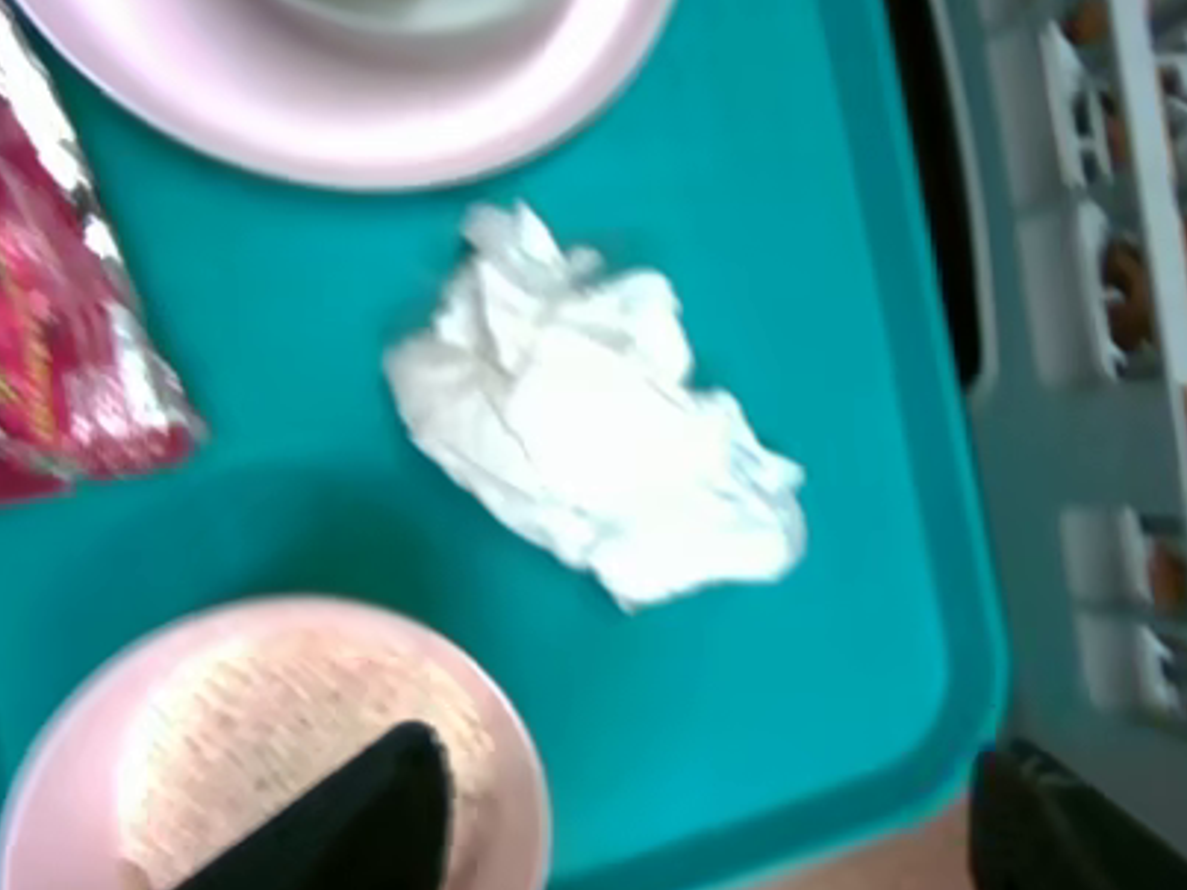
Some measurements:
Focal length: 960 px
### Between the red wrapper and the image centre, which has the smaller pixel x-coordinate, the object or the centre?
the object

### Sweeping your eyes across this photo in one direction, from which side, left or right, should you start so that the red wrapper is seen before the white tissue?
left

